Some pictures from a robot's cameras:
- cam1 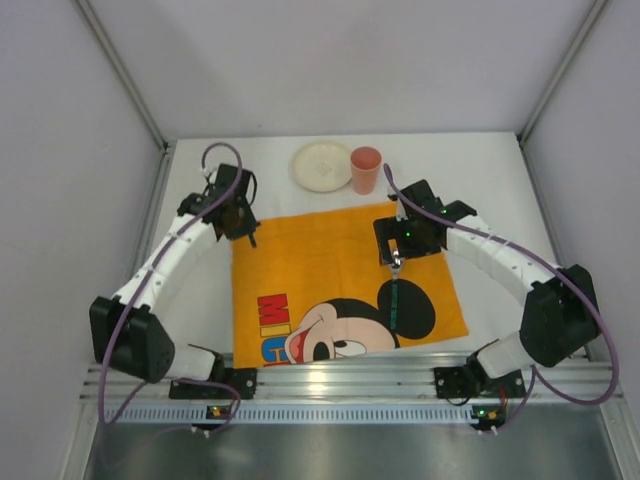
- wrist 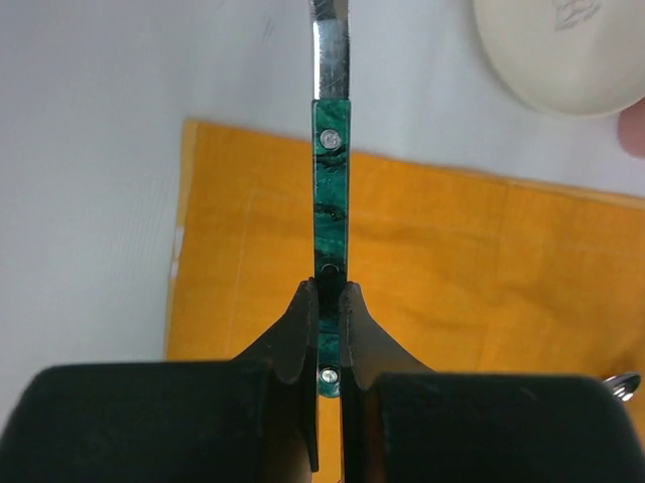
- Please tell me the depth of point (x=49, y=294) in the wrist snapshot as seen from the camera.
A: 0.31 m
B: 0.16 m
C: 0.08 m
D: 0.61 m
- A
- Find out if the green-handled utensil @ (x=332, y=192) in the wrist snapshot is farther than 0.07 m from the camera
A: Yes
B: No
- A
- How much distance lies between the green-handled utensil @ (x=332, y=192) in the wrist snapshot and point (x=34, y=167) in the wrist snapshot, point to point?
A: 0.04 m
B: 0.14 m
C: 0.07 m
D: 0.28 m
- D
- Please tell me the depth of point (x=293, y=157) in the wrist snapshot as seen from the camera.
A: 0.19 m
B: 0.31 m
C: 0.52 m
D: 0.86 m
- B
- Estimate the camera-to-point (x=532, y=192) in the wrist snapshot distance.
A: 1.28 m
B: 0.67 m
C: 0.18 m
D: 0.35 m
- D
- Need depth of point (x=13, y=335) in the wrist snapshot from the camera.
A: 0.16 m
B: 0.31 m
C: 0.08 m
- B
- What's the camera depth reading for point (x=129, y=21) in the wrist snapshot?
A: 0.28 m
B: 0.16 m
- A
